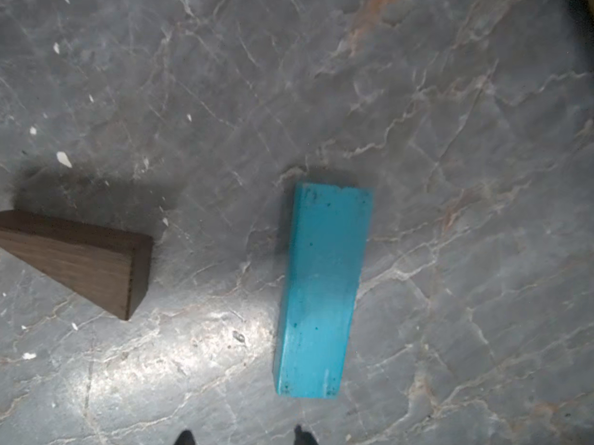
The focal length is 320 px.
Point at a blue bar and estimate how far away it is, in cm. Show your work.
Pixel: (331, 214)
Edge pixels: (308, 397), (335, 186)
Size in the image = √((335 − 308)² + (397 − 186)²) = 213 px
Actual size ≈ 8.8 cm
Depth = focal length × actual size / size in the image = 320 × 8.8 / 213 = 13.2 cm
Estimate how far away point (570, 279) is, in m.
0.158
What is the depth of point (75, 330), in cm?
15.1
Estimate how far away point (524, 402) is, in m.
0.174
